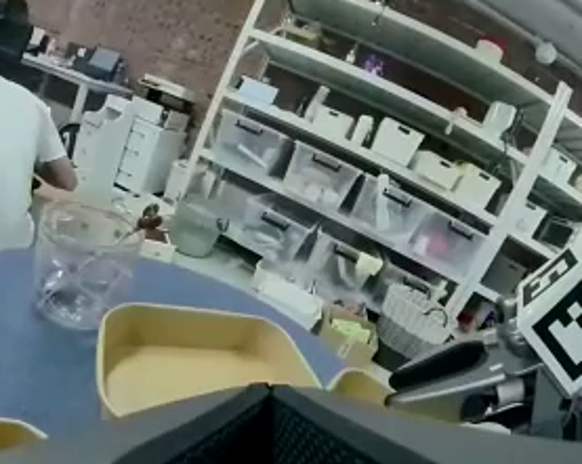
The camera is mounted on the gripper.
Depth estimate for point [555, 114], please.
5.2 feet
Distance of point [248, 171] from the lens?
6.5 feet
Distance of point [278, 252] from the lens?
6.4 feet
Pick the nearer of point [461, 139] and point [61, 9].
point [461, 139]
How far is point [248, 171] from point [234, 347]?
5.9 feet
